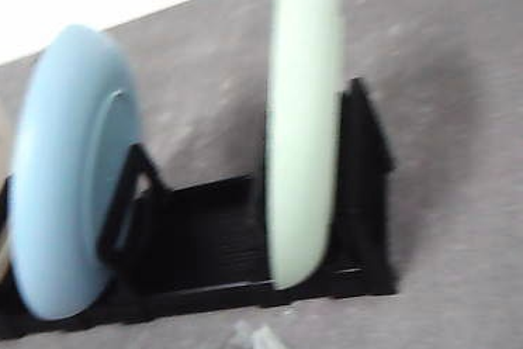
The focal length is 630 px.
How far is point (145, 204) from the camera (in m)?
0.499
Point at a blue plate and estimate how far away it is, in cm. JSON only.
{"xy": [78, 130], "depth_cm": 35.2}
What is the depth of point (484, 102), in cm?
45.8
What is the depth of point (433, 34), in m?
0.532
